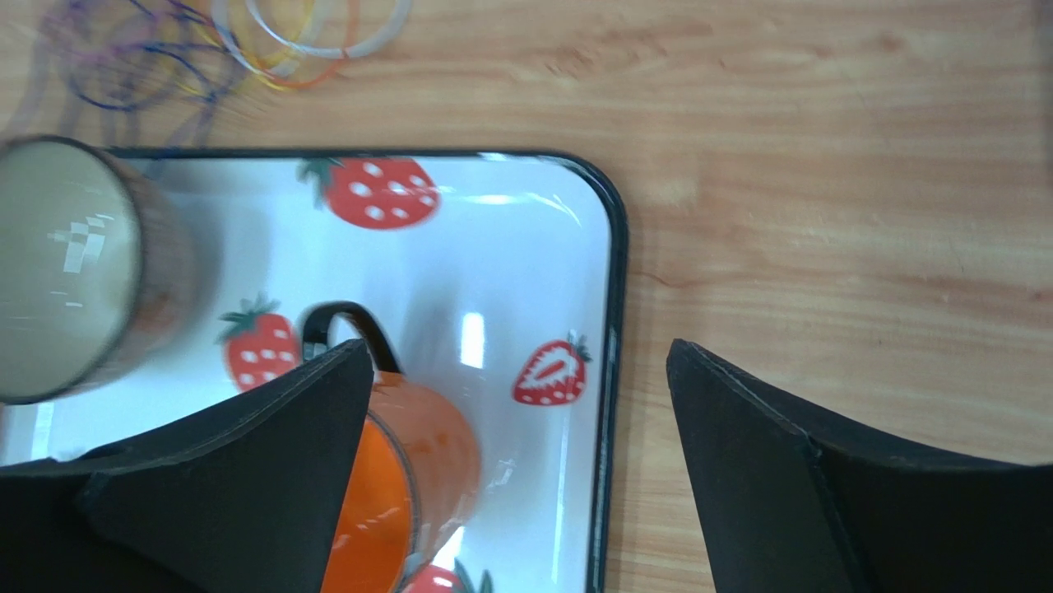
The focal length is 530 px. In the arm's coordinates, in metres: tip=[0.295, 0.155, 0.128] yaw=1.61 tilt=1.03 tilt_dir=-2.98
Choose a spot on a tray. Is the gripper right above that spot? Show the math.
Tray: at (484, 273)
Where the gripper would land: (567, 360)
Error right in the image ≈ -0.041 m
Error up in the image ≈ 0.045 m
Image right, in the arm's axes = (cos(yaw), sin(yaw)) = (cos(1.61), sin(1.61)) = (-0.039, 0.999)
Image up, in the arm's axes = (-sin(yaw), cos(yaw)) = (-0.999, -0.039)
Move = error right × image right + error up × image up = -0.041 × (-0.039, 0.999) + 0.045 × (-0.999, -0.039) = (-0.043, -0.043) m
New position = tip + move = (0.295, 0.155) + (-0.043, -0.043) = (0.252, 0.112) m
Length of the move = √((-0.043)² + (-0.043)²) = 0.061 m
Lined up (within 0.02 m)? 0.061 ≥ 0.02, so no
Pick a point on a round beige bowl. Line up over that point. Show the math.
Round beige bowl: at (96, 249)
Where the gripper would land: (567, 360)
Error right in the image ≈ -0.274 m
Error up in the image ≈ 0.067 m
Image right, in the arm's axes = (cos(yaw), sin(yaw)) = (cos(1.61), sin(1.61)) = (-0.039, 0.999)
Image up, in the arm's axes = (-sin(yaw), cos(yaw)) = (-0.999, -0.039)
Move = error right × image right + error up × image up = -0.274 × (-0.039, 0.999) + 0.067 × (-0.999, -0.039) = (-0.056, -0.276) m
New position = tip + move = (0.295, 0.155) + (-0.056, -0.276) = (0.239, -0.121) m
Length of the move = √((-0.056)² + (-0.276)²) = 0.282 m
Lined up before the move (within 0.02 m)? 0.282 ≥ 0.02, so no
